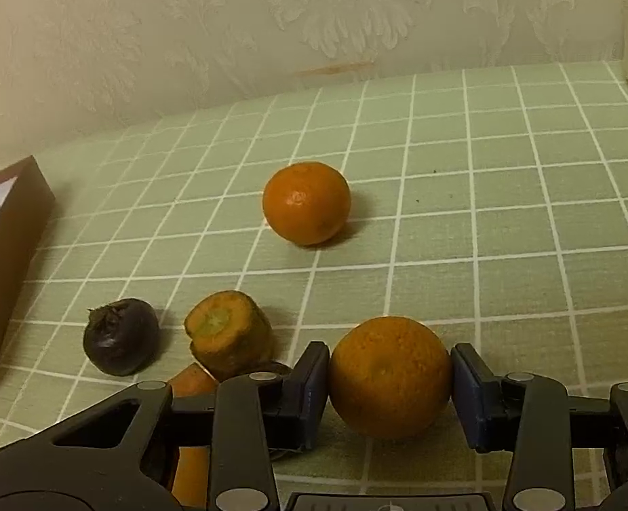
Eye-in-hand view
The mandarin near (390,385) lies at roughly 120 mm from the camera.
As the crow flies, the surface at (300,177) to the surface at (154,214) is 133 mm.
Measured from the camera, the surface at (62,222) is 361 mm away.
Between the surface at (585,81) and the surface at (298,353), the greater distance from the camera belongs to the surface at (585,81).
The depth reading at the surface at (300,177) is 238 mm.
